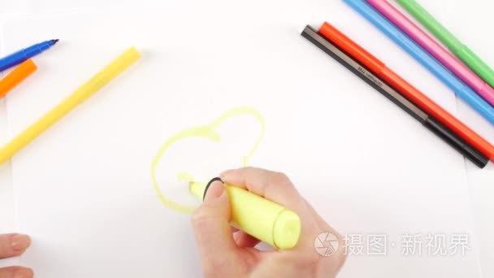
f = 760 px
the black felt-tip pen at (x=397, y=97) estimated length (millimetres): 168
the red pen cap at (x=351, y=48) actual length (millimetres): 56
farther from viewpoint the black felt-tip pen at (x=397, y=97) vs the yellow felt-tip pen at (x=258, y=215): black felt-tip pen
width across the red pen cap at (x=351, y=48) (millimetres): 10
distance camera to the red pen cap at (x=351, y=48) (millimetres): 566
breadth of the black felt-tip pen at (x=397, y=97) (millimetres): 8
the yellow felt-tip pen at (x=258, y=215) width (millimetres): 24
